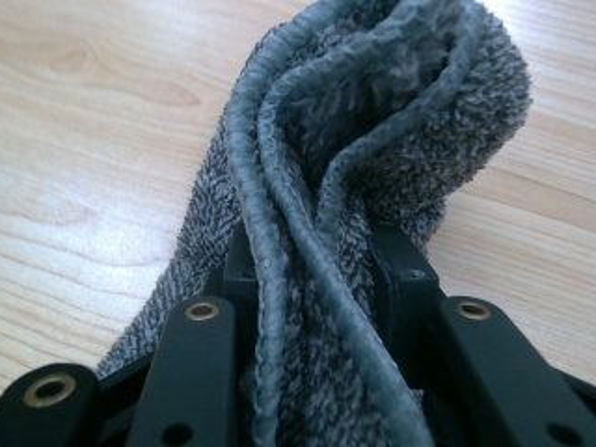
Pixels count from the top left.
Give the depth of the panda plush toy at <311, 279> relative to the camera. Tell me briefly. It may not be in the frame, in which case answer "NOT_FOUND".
NOT_FOUND
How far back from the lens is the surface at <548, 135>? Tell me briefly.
6.2 in from the camera.
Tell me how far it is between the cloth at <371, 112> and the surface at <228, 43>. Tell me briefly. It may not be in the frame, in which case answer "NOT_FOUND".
approx 4.4 in
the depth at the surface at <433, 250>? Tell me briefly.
Its depth is about 5.3 in.
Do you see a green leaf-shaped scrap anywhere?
No.
